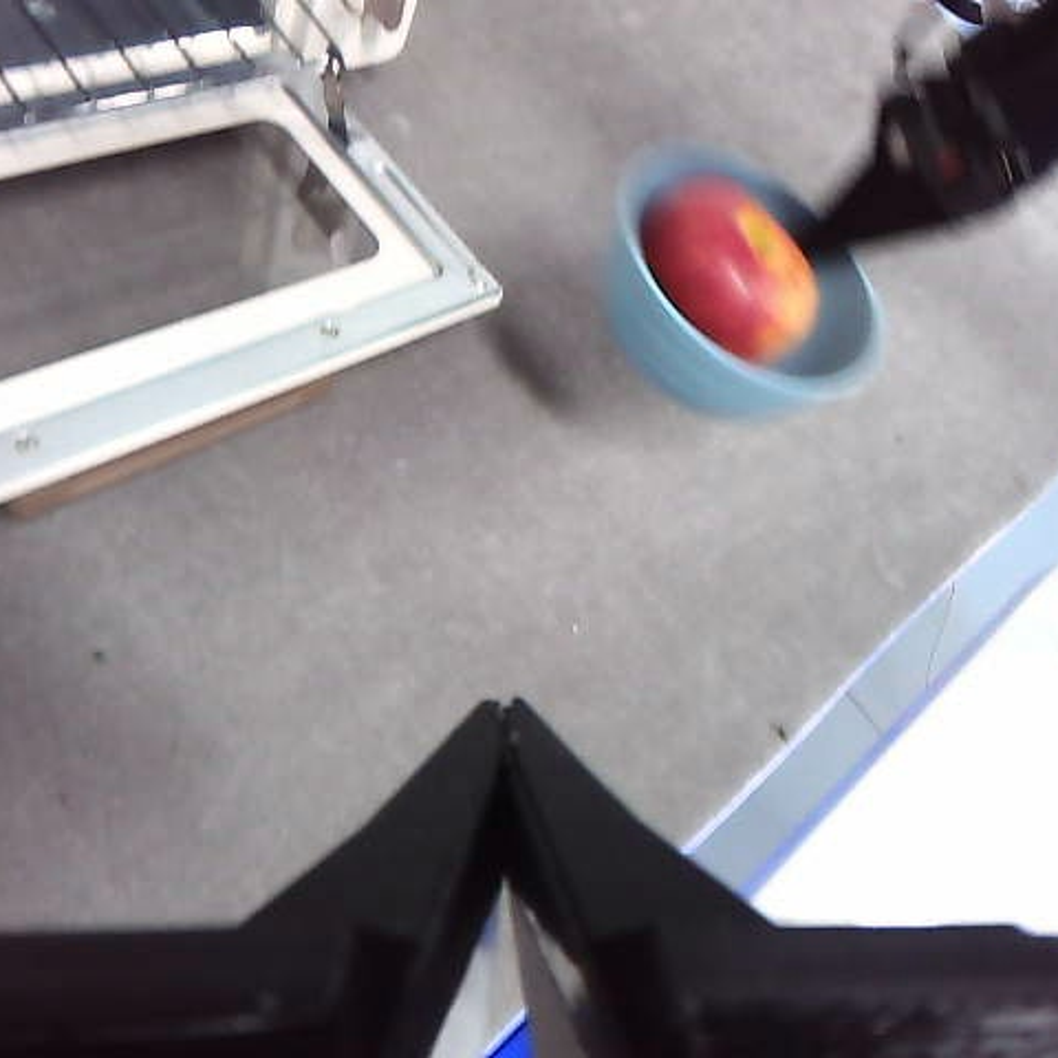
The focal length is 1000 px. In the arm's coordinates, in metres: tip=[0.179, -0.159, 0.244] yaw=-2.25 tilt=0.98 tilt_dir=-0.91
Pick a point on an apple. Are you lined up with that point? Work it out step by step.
Apple: pixel (721, 258)
Where the gripper would land, going straight down: (269, 1029)
Error right in the image ≈ 0.141 m
Error up in the image ≈ 0.284 m
Image right, in the arm's axes = (cos(yaw), sin(yaw)) = (cos(-2.25), sin(-2.25)) = (-0.628, -0.778)
Image up, in the arm's axes = (-sin(yaw), cos(yaw)) = (0.778, -0.628)
Move = error right × image right + error up × image up = 0.141 × (-0.628, -0.778) + 0.284 × (0.778, -0.628) = (0.132, -0.288) m
New position = tip + move = (0.179, -0.159) + (0.132, -0.288) = (0.311, -0.447) m
Length of the move = √(0.132² + (-0.288)²) = 0.317 m
Lined up (within 0.02 m)? 0.317 ≥ 0.02, so no
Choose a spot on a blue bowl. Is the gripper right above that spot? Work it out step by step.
Blue bowl: pixel (829, 364)
Where the gripper would land, going straight down: (269, 1029)
Error right in the image ≈ 0.202 m
Error up in the image ≈ 0.259 m
Image right, in the arm's axes = (cos(yaw), sin(yaw)) = (cos(-2.25), sin(-2.25)) = (-0.628, -0.778)
Image up, in the arm's axes = (-sin(yaw), cos(yaw)) = (0.778, -0.628)
Move = error right × image right + error up × image up = 0.202 × (-0.628, -0.778) + 0.259 × (0.778, -0.628) = (0.075, -0.320) m
New position = tip + move = (0.179, -0.159) + (0.075, -0.320) = (0.254, -0.479) m
Length of the move = √(0.075² + (-0.320)²) = 0.329 m
Lined up (within 0.02 m)? 0.329 ≥ 0.02, so no
